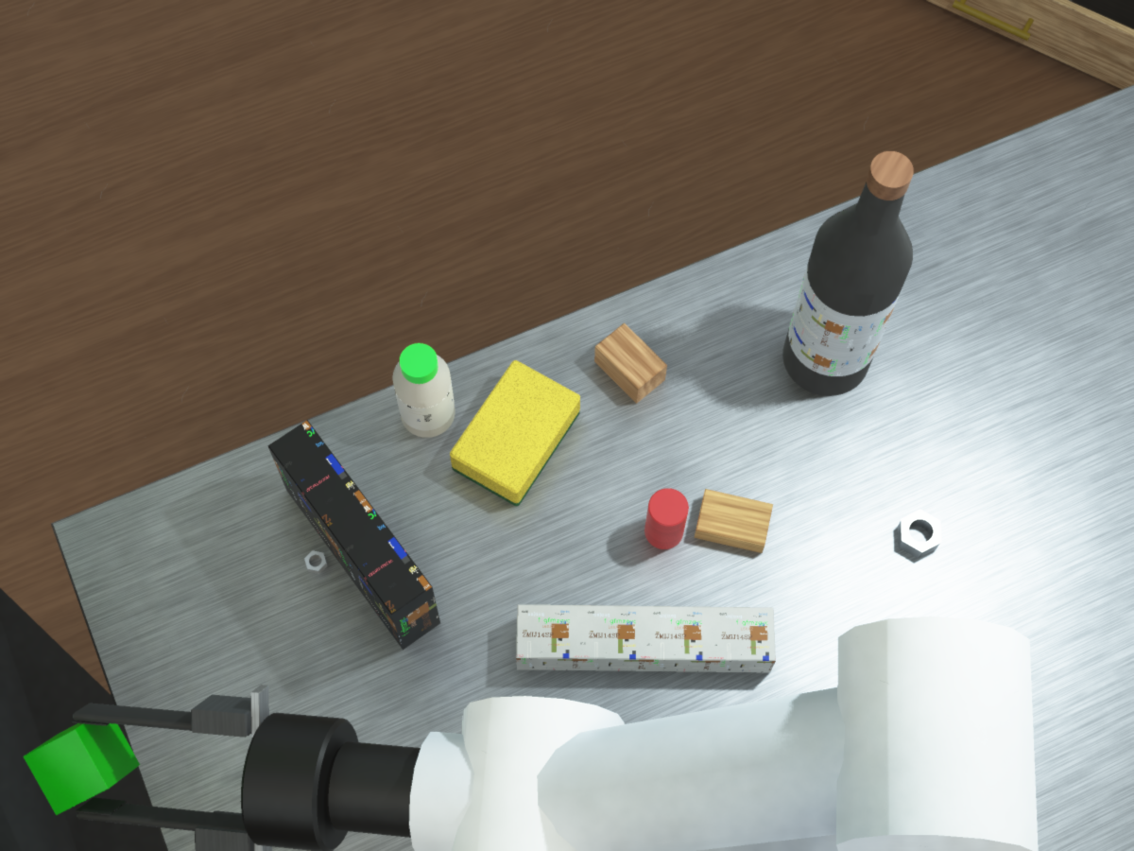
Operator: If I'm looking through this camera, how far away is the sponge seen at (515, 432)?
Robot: 1.34 m
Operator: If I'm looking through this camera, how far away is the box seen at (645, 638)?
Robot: 1.27 m
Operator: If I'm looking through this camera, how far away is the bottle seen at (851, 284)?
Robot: 1.22 m
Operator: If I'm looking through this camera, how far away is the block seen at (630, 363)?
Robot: 1.37 m
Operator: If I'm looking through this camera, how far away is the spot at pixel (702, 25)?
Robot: 2.43 m
